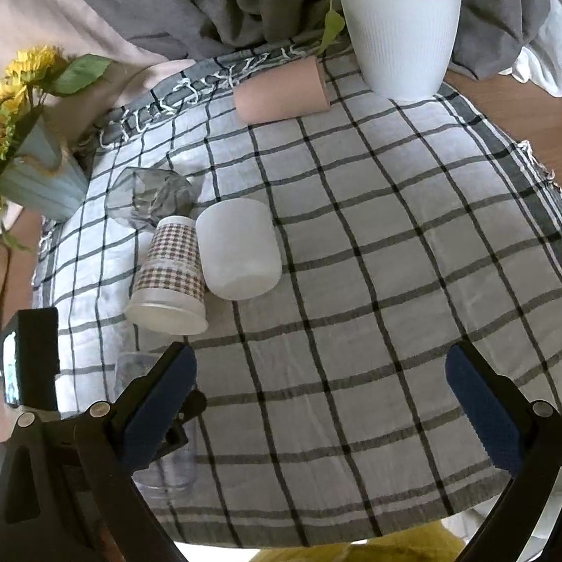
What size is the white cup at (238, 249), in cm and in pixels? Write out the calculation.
Physical size ≈ 8.0 cm
Edge pixels: (228, 200), (248, 298)
Apparent size = √((248 - 228)² + (298 - 200)²) = 100 px
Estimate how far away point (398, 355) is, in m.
0.22
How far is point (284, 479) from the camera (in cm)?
19.2
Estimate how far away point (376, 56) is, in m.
0.29
